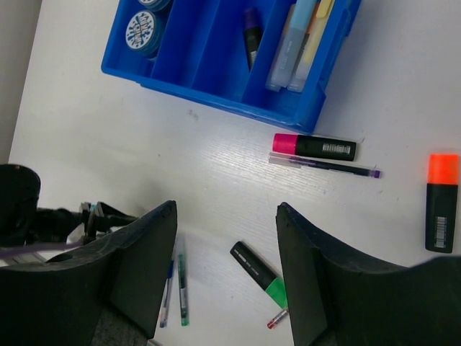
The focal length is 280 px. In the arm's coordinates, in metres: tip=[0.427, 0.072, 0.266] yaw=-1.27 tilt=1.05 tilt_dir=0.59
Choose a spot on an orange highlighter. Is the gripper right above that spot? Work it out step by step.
Orange highlighter: pixel (444, 165)
Where the gripper would land: (318, 203)
Gap right in the image: about 0.135 m
Gap up in the image: about 0.041 m
Image right, in the arm's axes = (cos(yaw), sin(yaw)) = (cos(-1.27), sin(-1.27)) = (0.296, -0.955)
Image up, in the arm's axes = (-sin(yaw), cos(yaw)) = (0.955, 0.296)
Move = gap right * image right + gap up * image up = 0.135 * (0.296, -0.955) + 0.041 * (0.955, 0.296) = (0.079, -0.117) m
Target = tip + move = (0.427, 0.072) + (0.079, -0.117) = (0.506, -0.045) m
Length of the move = sqrt(0.079^2 + (-0.117)^2) = 0.141 m
Lined up (within 0.02 m)? 0.141 >= 0.02, so no
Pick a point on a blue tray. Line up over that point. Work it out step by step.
Blue tray: pixel (200, 66)
Where the gripper would land: (318, 203)
Gap right in the image: about -0.142 m
Gap up in the image: about 0.189 m
Image right, in the arm's axes = (cos(yaw), sin(yaw)) = (cos(-1.27), sin(-1.27)) = (0.296, -0.955)
Image up, in the arm's axes = (-sin(yaw), cos(yaw)) = (0.955, 0.296)
Move = gap right * image right + gap up * image up = -0.142 * (0.296, -0.955) + 0.189 * (0.955, 0.296) = (0.138, 0.192) m
Target = tip + move = (0.427, 0.072) + (0.138, 0.192) = (0.565, 0.264) m
Length of the move = sqrt(0.138^2 + 0.192^2) = 0.236 m
Lined up already (within 0.02 m)? 0.236 >= 0.02, so no
